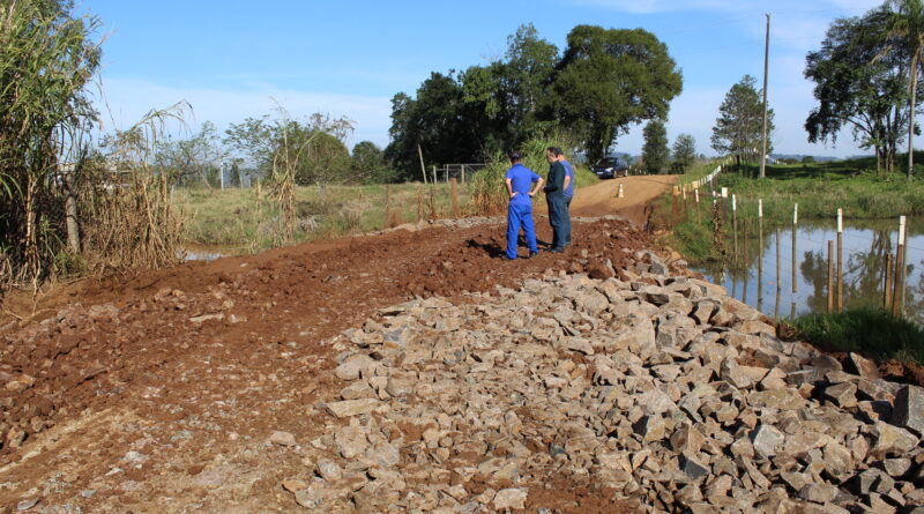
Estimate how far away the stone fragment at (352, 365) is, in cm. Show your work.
Edge pixels: (336, 366), (373, 366)
Physical size: about 32.3 cm
Apparent size = 373 - 336 = 37 px
Focal length: about 720 px
Depth = focal length * physical size / apparent size = 720 * 32.3 / 37 = 628.5 cm
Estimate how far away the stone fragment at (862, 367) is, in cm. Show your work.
Edge pixels: (848, 356), (879, 370)
Physical size: about 31.0 cm
Apparent size = sqrt((879 - 848)^2 + (370 - 356)^2) = 34 px
Depth = focal length * physical size / apparent size = 720 * 31.0 / 34 = 656.5 cm
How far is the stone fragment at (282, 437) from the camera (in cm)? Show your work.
Edge pixels: (269, 436), (296, 442)
Physical size: about 18.8 cm
Apparent size = sqrt((296 - 269)^2 + (442 - 436)^2) = 28 px
Depth = focal length * physical size / apparent size = 720 * 18.8 / 28 = 483.4 cm
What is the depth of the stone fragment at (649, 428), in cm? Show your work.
Edge pixels: (633, 428), (666, 428)
Physical size: about 24.2 cm
Apparent size = 666 - 633 = 33 px
Depth = focal length * physical size / apparent size = 720 * 24.2 / 33 = 528.0 cm
